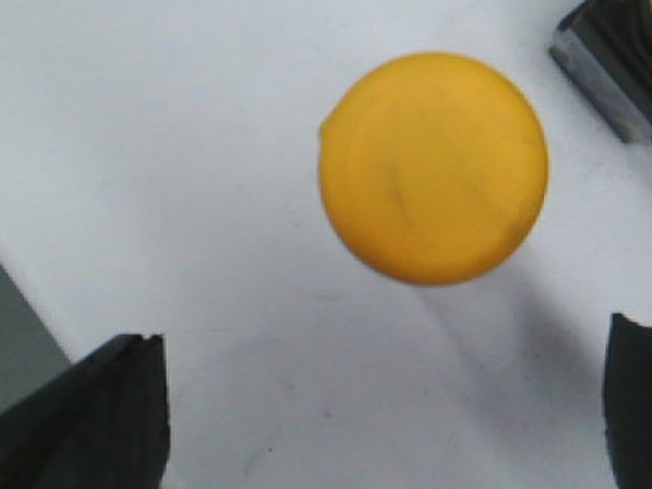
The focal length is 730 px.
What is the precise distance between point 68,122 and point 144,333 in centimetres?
5.9

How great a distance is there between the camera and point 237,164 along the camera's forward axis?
19.6cm

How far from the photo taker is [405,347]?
193 millimetres

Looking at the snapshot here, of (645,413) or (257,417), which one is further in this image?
(257,417)

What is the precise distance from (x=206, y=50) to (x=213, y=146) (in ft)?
0.08

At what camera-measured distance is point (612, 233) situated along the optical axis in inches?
7.40

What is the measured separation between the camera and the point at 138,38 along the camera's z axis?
0.650 feet

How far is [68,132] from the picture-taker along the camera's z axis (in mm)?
200

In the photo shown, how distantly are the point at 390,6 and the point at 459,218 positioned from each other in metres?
0.09

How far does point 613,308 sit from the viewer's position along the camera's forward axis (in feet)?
0.62

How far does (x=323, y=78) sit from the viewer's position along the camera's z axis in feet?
0.64

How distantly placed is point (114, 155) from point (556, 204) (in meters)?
0.12

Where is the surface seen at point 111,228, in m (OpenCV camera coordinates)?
(-0.056, -0.004, 0.200)

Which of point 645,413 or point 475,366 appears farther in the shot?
point 475,366

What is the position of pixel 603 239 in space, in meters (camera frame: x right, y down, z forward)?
(0.073, -0.001, 0.188)

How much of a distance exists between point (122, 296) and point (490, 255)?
114 millimetres

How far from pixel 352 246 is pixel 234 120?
0.09 m

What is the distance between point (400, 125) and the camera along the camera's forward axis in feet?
0.39

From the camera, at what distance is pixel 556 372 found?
190 mm

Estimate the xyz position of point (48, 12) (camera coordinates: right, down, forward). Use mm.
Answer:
(-73, -62, 200)
